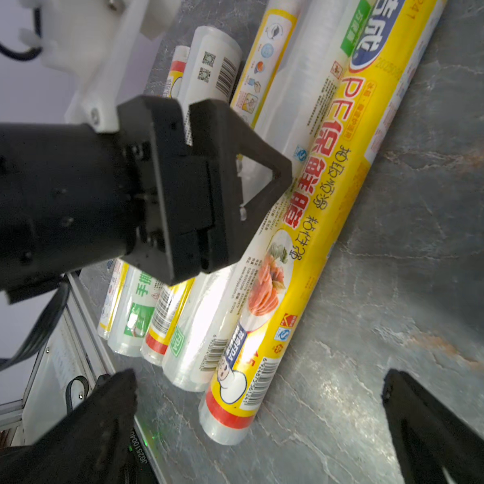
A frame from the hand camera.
In my own camera frame, to point at the yellow roll at x=320, y=188 I have to go up.
Aligning the TCP with the yellow roll at x=320, y=188 requires a shift to the right.
Ignoring sideways offset, the yellow roll at x=320, y=188 is ahead of the fingertips along the gripper's pointing direction by 9.6 centimeters.
